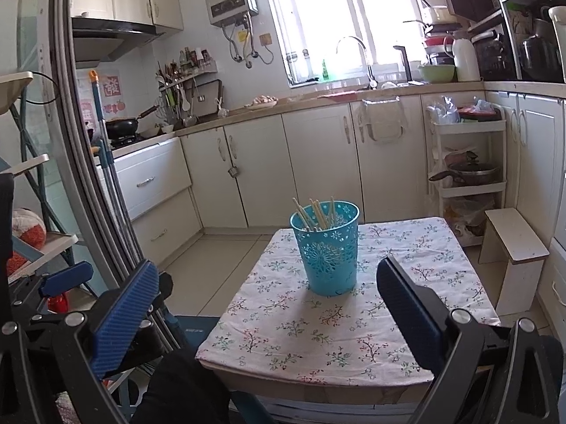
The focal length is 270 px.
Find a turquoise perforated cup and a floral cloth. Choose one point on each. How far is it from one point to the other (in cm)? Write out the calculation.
Turquoise perforated cup: pixel (328, 250), depth ≈ 45.1 cm
Floral cloth: pixel (338, 331), depth ≈ 39.7 cm
Difference across the image ≈ 13.4 cm
Depth difference = 45.1 − 39.7 = 5.4 cm
Total distance = √(difference across the image² + depth difference²) = √(13.4² + 5.4²) = 14.4 cm
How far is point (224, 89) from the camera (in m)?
2.01
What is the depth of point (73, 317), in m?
0.06
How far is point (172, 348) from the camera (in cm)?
65.5
